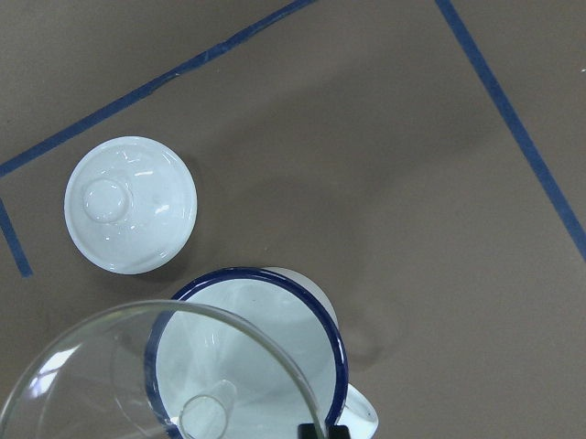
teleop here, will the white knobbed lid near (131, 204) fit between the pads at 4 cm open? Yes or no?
No.
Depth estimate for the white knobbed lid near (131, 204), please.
0.309 m.
